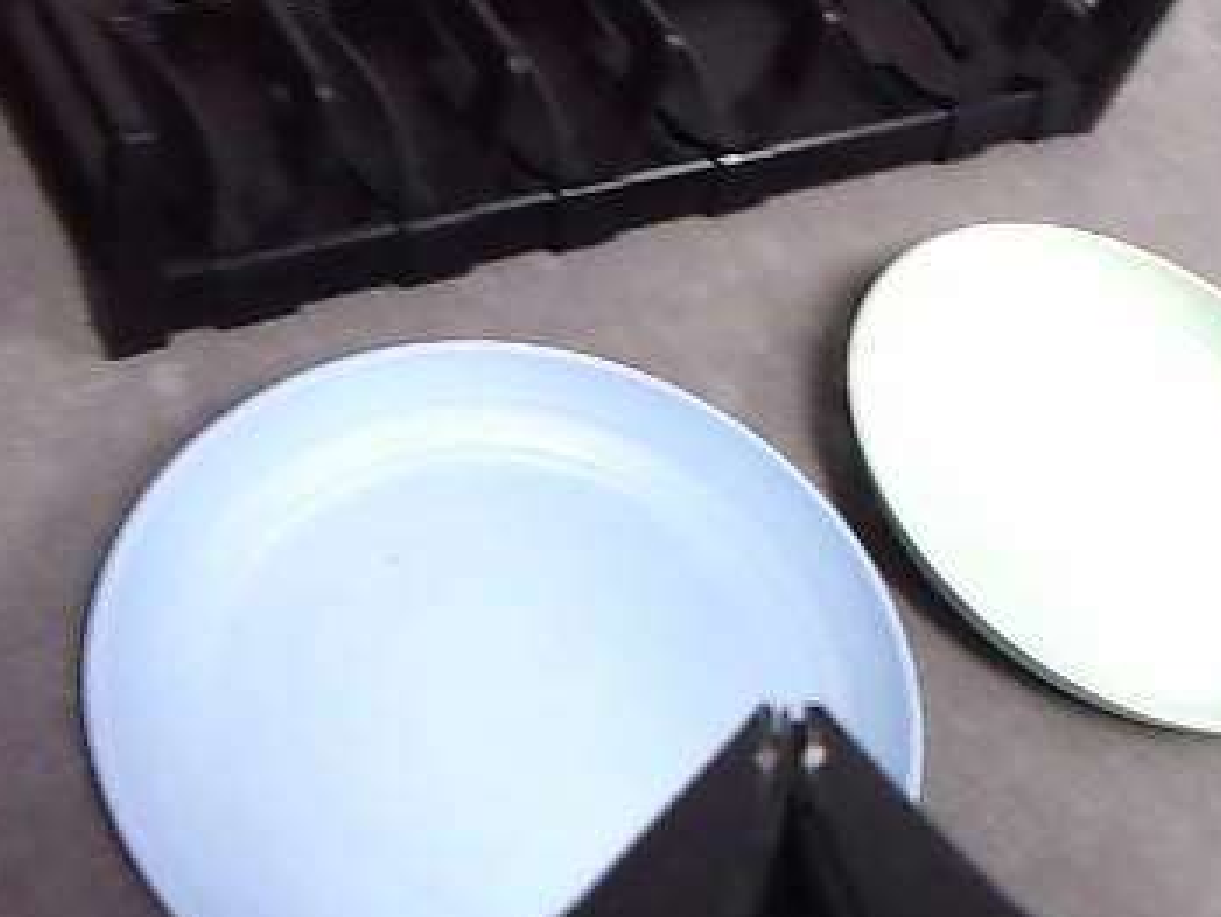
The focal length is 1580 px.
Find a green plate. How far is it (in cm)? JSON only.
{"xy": [1107, 456], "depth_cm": 53.1}
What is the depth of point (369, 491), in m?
0.420
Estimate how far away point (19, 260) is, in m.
0.429
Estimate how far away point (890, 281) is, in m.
0.522
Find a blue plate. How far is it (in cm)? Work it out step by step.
Pixel: (432, 621)
Endpoints: (116, 823), (807, 484)
Size in pixels = √((807 - 116)² + (823 - 484)²) = 770 px
True size ≈ 19.4 cm
Distance = focal length × true size / size in pixels = 1580 × 19.4 / 770 = 39.8 cm
